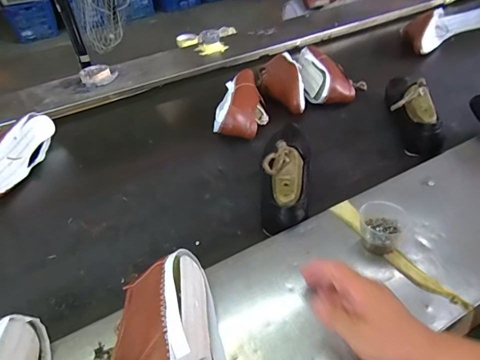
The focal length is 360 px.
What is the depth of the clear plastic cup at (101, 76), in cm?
105.5
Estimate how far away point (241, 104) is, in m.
0.841
